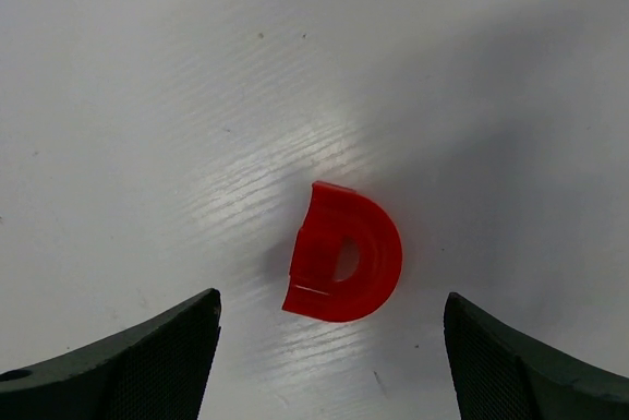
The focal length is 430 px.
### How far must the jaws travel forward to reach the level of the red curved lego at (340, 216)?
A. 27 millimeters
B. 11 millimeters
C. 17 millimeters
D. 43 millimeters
A. 27 millimeters

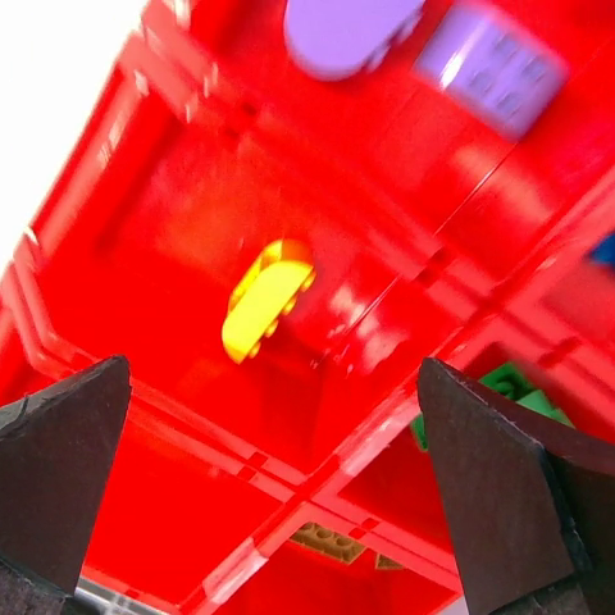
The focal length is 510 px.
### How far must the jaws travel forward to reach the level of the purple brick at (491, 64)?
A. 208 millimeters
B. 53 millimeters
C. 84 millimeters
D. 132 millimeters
D. 132 millimeters

